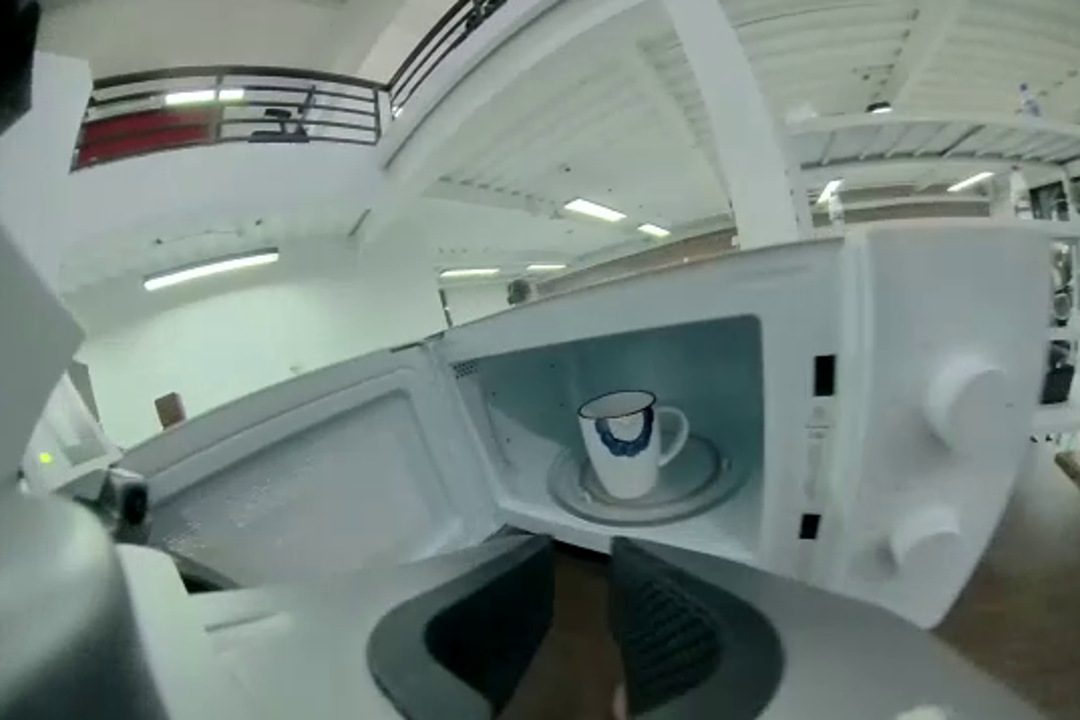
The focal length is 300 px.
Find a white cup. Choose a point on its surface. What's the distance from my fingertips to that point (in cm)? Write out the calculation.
Where the fingertips would meet: pixel (567, 540), depth ≈ 10.7 cm
White cup: pixel (616, 423), depth ≈ 24.8 cm
Forward = object depth - fingertip depth = 24.8 - 10.7 = 14.1 cm
Right of the fingertips ≈ 3.2 cm
Down from the fingertips ≈ -3.2 cm
Straight-line distance = √(forward² + right² + down²) = √(14.1² + 3.2² + (-3.2)²) = 14.8 cm
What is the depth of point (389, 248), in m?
3.015
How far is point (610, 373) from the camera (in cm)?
47.5
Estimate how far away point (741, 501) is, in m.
0.240
